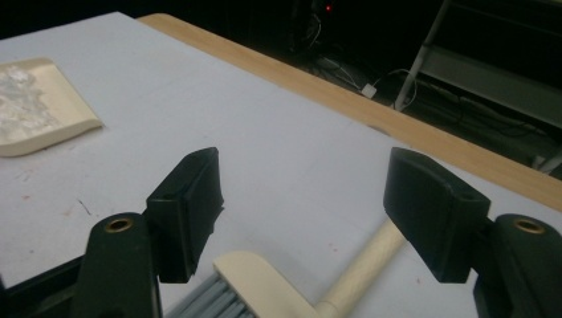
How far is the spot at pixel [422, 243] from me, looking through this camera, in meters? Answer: 0.082m
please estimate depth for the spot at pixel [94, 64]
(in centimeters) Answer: 42.1cm
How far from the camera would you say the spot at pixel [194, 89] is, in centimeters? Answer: 40.0cm
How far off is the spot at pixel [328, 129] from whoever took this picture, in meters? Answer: 0.368m
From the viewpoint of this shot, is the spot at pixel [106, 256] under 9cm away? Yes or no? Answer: Yes
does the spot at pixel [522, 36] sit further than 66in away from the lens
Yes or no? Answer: No
